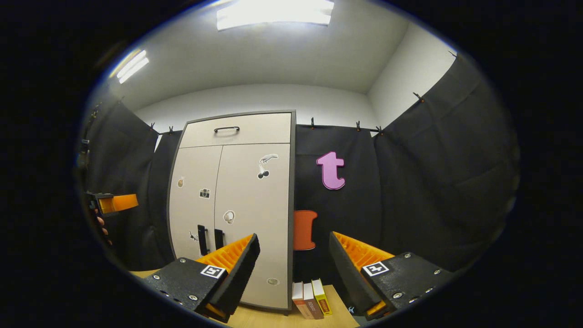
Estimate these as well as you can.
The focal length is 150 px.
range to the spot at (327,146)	101.2 cm.
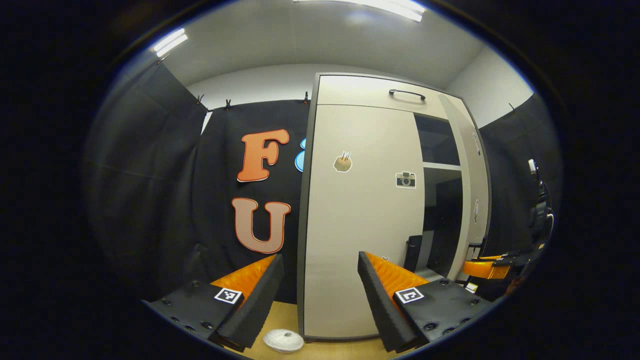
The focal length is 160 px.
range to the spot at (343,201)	31.8 cm.
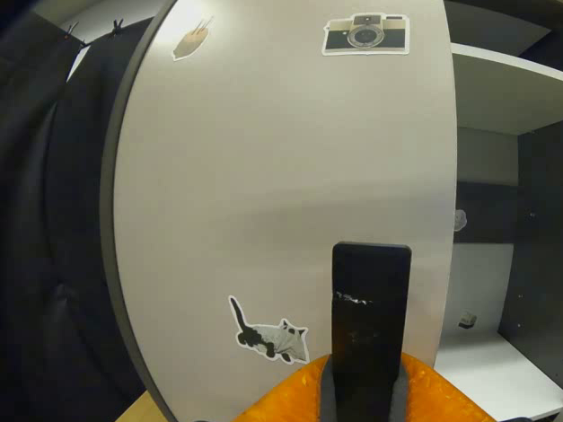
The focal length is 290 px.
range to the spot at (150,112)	21.2 cm.
